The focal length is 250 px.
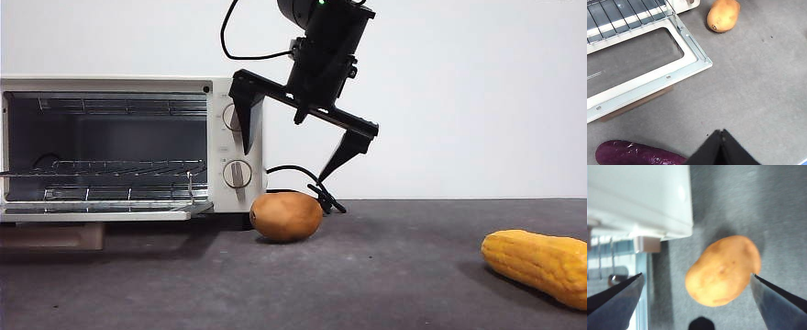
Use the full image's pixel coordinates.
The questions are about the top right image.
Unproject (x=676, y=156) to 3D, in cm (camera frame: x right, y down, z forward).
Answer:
(-3.3, 12.0, 40.9)

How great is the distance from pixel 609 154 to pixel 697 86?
197mm

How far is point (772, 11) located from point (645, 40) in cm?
31.2

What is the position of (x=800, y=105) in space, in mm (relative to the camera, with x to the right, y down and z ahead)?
(205, 46, 482)

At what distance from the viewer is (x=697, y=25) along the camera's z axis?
1.875 feet

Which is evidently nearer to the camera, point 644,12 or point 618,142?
point 618,142

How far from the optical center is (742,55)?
1.761 ft

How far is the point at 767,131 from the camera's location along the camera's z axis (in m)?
0.454

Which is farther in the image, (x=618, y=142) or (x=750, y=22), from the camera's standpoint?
(x=750, y=22)

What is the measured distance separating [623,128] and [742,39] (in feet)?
1.025

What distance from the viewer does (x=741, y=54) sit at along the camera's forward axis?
0.537 metres

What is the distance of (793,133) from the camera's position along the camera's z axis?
0.453 metres

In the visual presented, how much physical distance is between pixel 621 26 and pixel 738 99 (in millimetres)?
270

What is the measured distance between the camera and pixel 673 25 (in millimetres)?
517

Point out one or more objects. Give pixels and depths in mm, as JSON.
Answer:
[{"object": "eggplant", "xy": [640, 156], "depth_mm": 396}]

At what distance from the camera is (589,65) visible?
0.512 meters

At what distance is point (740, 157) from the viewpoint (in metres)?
0.096

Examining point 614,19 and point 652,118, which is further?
point 614,19
